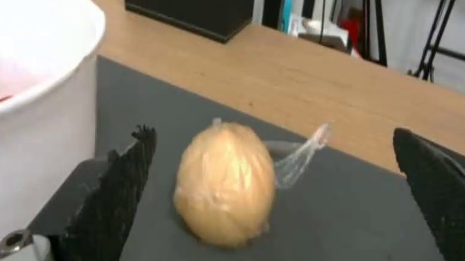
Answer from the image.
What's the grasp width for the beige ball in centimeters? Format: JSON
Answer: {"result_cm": 7.1}
